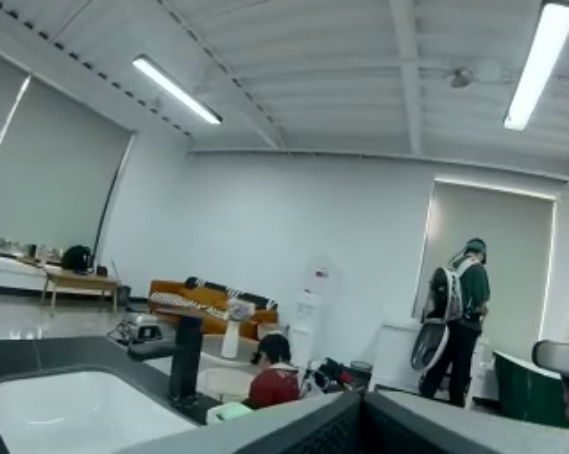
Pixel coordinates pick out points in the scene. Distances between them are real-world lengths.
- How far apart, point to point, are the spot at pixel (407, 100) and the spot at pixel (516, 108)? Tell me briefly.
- Roughly 0.96 meters.
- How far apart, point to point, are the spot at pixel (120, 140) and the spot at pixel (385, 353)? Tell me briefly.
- Roughly 4.79 meters.
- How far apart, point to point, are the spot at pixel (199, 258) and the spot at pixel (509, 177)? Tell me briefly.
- Roughly 4.60 meters.
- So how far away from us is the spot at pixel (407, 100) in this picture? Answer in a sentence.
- It's about 2.20 meters away.
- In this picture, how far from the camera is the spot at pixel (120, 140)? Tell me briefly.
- 4.19 meters.
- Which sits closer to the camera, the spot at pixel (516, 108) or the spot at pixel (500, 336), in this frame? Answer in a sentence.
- The nearer one is the spot at pixel (516, 108).
